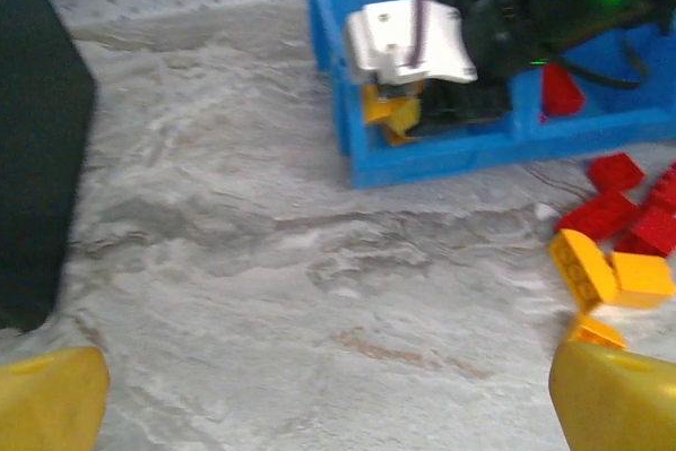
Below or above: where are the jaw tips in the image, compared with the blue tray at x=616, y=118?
below

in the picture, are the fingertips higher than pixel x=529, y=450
yes

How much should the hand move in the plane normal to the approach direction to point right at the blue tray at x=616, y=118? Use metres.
right: 0.262, then down: 0.030

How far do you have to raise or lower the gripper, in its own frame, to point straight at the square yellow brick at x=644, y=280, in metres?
down: 0.125

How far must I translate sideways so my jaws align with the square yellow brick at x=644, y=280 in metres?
right: 0.242

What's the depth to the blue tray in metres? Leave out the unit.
0.395

